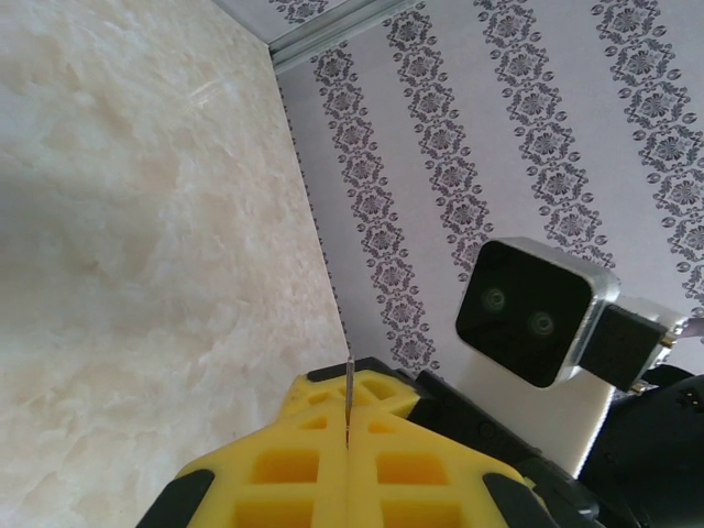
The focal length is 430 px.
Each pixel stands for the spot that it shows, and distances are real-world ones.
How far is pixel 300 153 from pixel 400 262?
0.253 metres

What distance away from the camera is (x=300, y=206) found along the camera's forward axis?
618mm

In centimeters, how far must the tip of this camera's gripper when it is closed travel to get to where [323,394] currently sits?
4.0

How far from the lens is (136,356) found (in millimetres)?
297

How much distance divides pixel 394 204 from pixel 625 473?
1.765 ft

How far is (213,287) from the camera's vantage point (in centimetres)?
39.4

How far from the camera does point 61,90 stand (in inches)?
11.81

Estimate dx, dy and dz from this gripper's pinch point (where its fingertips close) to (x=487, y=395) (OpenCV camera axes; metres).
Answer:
(0.052, 0.013, 0.067)

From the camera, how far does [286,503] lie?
0.194 feet

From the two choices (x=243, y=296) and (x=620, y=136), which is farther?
(x=620, y=136)

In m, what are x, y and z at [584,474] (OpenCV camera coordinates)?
(0.105, 0.091, 0.187)

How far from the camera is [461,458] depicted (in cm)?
6.8

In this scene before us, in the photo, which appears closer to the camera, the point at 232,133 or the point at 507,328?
the point at 507,328

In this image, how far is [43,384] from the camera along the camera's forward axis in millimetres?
237

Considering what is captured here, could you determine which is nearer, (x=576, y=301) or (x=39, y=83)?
(x=576, y=301)

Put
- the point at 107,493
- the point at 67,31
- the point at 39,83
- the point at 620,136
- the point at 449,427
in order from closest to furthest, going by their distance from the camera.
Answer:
the point at 449,427 < the point at 107,493 < the point at 39,83 < the point at 67,31 < the point at 620,136

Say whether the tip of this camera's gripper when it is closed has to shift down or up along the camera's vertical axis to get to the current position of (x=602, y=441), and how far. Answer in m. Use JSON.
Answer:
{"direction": "down", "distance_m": 0.042}

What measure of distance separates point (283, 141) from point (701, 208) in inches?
21.77

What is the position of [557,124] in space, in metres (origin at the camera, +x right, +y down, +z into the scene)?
(0.294, -0.198, 0.594)

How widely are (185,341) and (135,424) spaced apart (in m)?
0.076

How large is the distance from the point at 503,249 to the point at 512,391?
5.1 centimetres

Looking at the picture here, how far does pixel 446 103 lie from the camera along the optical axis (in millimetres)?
650

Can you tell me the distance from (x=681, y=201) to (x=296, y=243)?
1.623 feet

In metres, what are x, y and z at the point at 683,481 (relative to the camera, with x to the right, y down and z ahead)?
(0.134, 0.084, 0.169)

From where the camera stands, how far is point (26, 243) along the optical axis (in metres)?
0.250

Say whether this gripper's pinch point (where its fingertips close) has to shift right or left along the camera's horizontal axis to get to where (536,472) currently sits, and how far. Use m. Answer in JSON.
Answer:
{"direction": "right", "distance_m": 0.058}

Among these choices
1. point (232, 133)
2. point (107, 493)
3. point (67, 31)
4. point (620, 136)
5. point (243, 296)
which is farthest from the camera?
point (620, 136)
